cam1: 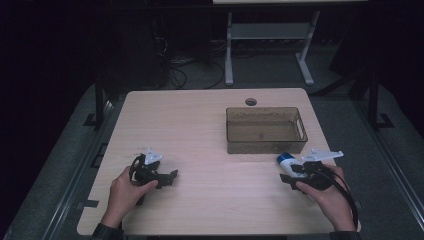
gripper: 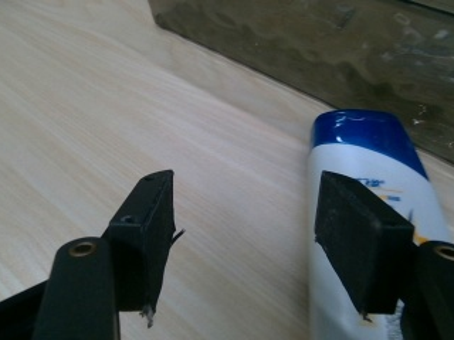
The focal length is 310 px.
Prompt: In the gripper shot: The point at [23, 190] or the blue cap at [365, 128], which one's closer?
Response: the blue cap at [365, 128]

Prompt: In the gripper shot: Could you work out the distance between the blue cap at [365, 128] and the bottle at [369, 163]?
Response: approx 0.8 inches

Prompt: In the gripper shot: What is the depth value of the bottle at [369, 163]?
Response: Looks like 5.5 inches.

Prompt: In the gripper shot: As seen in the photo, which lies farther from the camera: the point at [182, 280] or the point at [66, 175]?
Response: I'd go with the point at [66, 175].

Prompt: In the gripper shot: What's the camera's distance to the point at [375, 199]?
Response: Estimated at 3.2 inches.

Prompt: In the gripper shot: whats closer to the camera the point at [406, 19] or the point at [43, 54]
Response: It's the point at [406, 19].

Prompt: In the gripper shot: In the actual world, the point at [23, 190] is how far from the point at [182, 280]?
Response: Around 4.6 inches.

